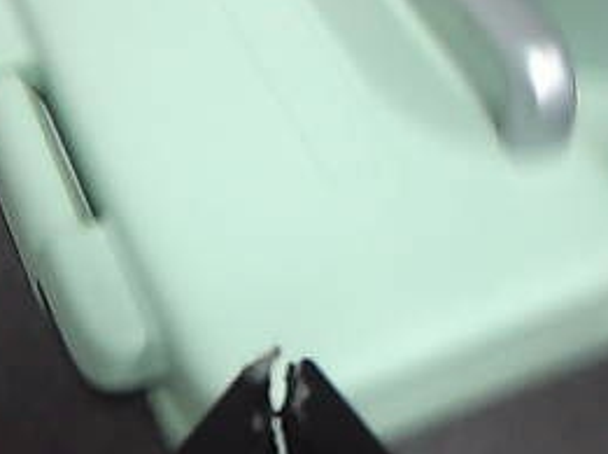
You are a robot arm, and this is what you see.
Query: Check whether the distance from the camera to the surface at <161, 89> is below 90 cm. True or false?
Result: True
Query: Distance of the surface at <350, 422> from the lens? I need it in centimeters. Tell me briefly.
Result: It's 10.4 cm away.
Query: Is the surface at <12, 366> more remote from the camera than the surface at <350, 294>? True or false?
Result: True
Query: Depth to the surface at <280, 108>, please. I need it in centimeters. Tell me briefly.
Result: Estimated at 36.6 cm.
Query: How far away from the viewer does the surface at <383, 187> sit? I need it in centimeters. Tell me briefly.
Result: Its depth is about 35.0 cm.
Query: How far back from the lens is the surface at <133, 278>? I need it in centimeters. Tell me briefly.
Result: It's 32.9 cm away.
